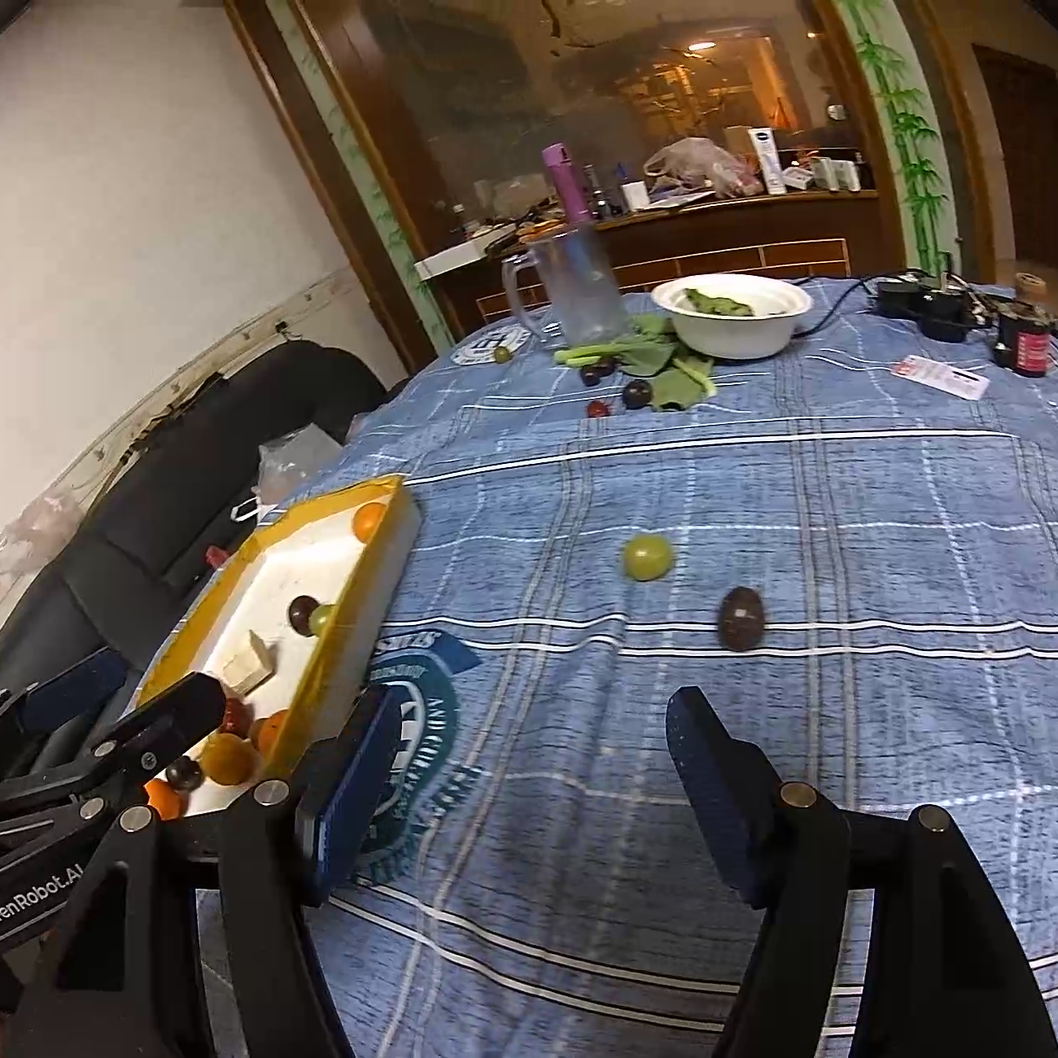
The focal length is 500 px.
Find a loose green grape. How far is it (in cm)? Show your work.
Position in the image: (647, 557)
Endpoints: (620, 562), (674, 552)
Apparent size = sqrt((674 - 620)**2 + (562 - 552)**2) = 55 px
Physical size ~ 2.9 cm
Distance = focal length * physical size / apparent size = 500 * 2.9 / 55 = 26.4 cm
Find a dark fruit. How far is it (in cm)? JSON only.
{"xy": [741, 618], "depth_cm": 20.0}
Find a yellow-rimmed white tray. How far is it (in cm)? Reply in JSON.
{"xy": [377, 554], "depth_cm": 31.3}
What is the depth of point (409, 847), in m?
0.19
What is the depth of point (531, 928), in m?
0.14
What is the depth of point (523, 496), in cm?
36.0
